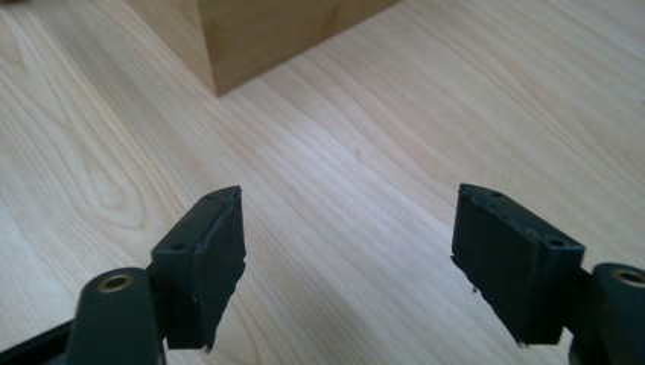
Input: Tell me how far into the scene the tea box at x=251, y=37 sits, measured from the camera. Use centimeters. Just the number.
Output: 16.6
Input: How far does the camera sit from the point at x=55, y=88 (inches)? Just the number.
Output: 6.7
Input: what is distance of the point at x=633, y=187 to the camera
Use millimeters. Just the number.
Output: 191
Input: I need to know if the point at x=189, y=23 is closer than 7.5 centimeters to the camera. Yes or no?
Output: no
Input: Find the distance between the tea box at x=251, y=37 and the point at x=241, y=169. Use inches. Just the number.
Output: 2.6
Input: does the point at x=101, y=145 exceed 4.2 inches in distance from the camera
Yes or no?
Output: yes
